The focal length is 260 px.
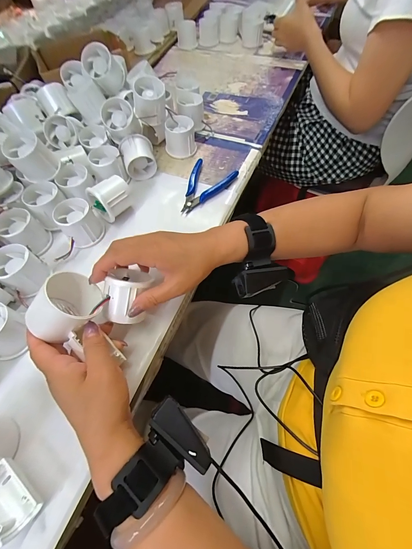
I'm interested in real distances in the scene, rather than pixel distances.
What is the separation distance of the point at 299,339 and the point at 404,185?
263 millimetres

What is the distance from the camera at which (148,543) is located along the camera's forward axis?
0.193 meters

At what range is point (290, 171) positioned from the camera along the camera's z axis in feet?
2.424

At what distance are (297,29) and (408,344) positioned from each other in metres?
0.758

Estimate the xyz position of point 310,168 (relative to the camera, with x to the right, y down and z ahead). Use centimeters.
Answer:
(28.8, -29.4, 71.3)

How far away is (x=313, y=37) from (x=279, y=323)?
25.55 inches

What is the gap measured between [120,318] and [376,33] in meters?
0.640

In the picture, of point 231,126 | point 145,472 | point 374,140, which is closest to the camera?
point 145,472

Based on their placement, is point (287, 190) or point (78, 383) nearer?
point (78, 383)

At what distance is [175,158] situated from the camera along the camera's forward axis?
19.02 inches

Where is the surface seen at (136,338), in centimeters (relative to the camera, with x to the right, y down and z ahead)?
(-8.4, 7.8, 31.5)

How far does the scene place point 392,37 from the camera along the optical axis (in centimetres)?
43.7

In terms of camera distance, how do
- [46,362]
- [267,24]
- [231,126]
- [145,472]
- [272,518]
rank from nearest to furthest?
[145,472]
[46,362]
[272,518]
[231,126]
[267,24]

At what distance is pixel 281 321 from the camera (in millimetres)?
478

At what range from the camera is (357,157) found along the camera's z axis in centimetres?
67.6

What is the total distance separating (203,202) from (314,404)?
1.063ft

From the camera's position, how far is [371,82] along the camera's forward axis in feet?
1.638

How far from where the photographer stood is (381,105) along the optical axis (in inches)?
21.21

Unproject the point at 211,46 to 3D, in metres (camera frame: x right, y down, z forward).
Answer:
(0.015, -0.659, 0.745)

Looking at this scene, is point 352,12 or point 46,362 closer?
point 46,362

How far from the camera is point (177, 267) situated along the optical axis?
0.278 metres

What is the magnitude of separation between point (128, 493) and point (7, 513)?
0.124 m

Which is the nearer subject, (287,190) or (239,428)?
(239,428)
